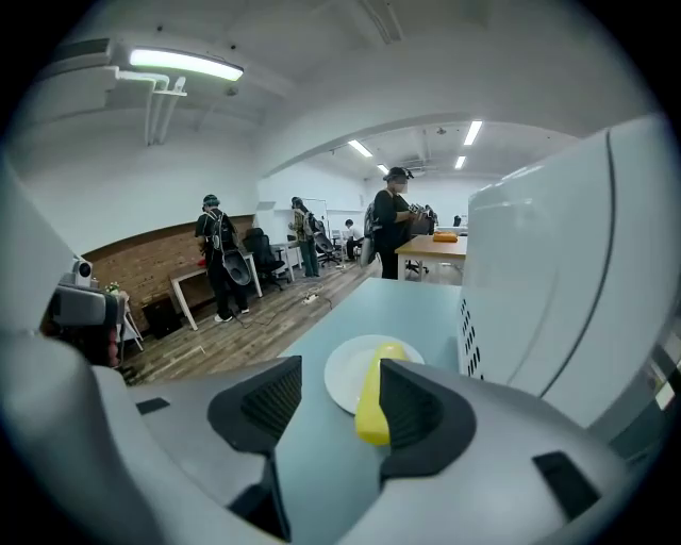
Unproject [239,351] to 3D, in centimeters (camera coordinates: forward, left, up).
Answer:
(130.5, 98.4, -68.9)

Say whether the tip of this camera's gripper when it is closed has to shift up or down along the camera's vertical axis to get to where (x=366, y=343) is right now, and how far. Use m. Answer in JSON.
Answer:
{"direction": "down", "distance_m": 0.069}

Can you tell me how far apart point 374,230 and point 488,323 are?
1.580 m

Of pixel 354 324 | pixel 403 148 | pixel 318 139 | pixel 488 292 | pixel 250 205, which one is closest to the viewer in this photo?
pixel 488 292

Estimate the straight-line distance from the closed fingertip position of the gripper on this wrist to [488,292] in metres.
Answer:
0.156

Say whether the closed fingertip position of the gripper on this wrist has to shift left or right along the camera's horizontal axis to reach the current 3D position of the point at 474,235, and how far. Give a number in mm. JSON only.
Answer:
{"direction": "right", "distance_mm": 186}

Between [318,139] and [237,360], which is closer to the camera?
[237,360]

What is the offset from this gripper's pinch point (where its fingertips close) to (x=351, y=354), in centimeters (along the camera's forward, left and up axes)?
(16.1, -2.1, -8.0)

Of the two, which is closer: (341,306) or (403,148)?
(341,306)

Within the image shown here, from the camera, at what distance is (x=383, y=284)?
55.7 centimetres

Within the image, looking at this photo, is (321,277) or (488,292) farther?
(321,277)

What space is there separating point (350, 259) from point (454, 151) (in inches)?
202.65

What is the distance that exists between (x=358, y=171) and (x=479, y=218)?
271.82 inches

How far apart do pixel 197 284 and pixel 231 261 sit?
111.4cm

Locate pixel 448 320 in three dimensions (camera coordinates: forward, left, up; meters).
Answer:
(0.319, -0.234, -0.093)

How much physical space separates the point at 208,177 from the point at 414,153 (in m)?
5.995

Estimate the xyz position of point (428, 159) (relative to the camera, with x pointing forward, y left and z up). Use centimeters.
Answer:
(472.6, -309.9, 440.3)

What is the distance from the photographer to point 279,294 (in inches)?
100.62

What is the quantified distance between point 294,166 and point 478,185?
20.069 feet

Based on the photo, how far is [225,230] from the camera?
1.655 meters

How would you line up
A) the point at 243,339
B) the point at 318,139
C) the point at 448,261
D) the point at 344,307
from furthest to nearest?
the point at 318,139 > the point at 243,339 > the point at 448,261 > the point at 344,307

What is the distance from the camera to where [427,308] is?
0.381 meters

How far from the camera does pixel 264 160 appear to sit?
2.415 metres

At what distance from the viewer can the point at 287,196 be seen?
3.402 m

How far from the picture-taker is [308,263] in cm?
320.2

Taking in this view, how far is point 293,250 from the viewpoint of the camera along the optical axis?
12.798ft

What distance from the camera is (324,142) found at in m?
1.801
